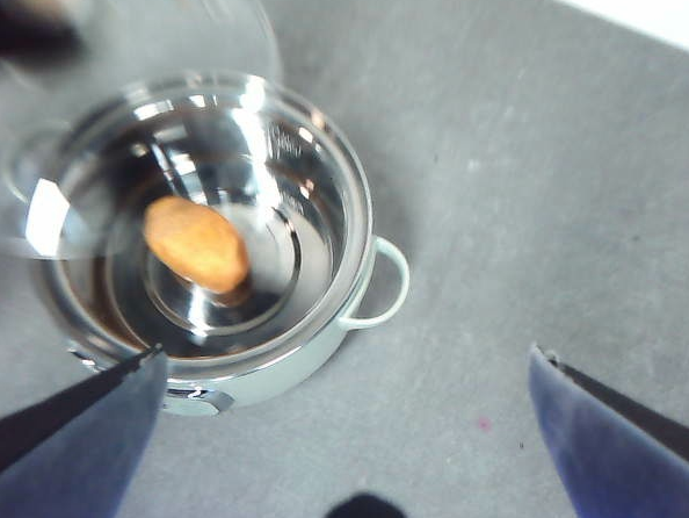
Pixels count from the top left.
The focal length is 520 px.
Depth of the surface at 214,160 from the viewer? (in cm) No need to be exact.
46
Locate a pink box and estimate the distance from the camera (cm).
Not found
Point to a potato, then give the depth in cm.
194,243, 40 cm
